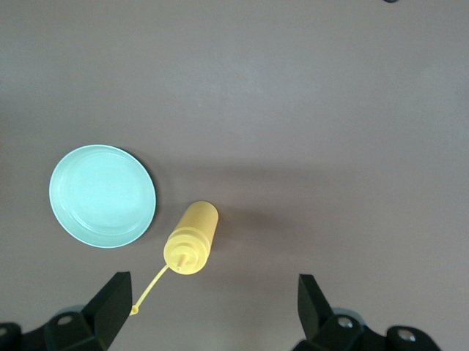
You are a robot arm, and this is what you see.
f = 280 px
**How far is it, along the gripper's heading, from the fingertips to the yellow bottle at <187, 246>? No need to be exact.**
21 centimeters

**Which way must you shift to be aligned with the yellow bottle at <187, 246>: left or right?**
Left

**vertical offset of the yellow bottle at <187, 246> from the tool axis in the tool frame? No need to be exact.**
6 centimeters down

